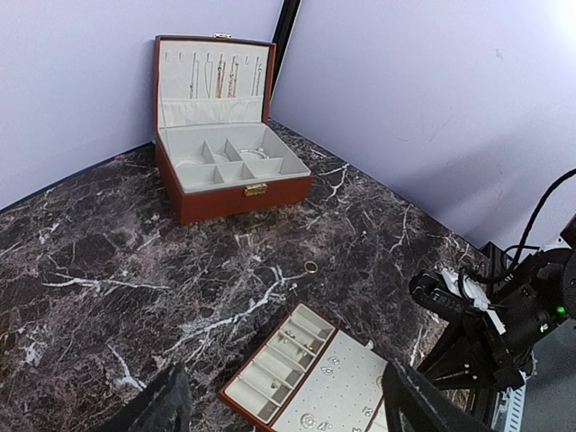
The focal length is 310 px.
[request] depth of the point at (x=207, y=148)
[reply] 546 millimeters
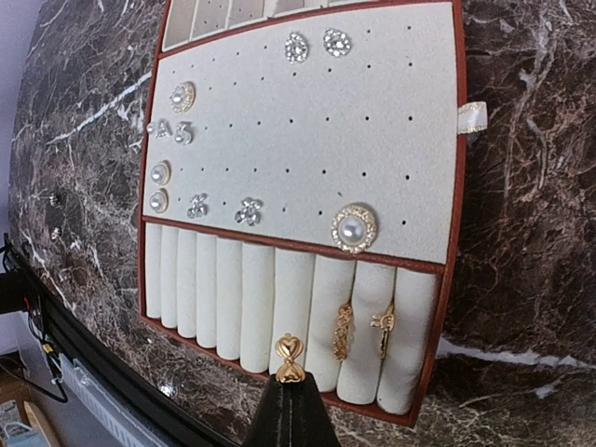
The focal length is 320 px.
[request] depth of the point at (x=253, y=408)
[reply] 160 millimeters
